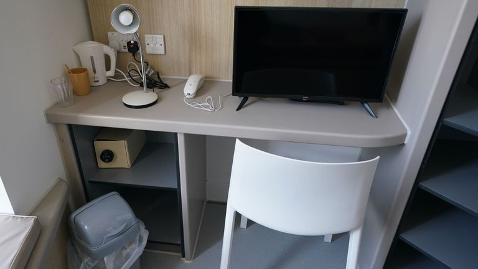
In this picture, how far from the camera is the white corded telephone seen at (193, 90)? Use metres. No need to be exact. 1.4
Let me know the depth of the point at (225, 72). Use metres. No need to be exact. 1.6
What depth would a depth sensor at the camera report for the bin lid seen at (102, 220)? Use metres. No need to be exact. 1.3
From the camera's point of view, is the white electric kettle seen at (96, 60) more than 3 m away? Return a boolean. False
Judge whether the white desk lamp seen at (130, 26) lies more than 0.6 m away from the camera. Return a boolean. True
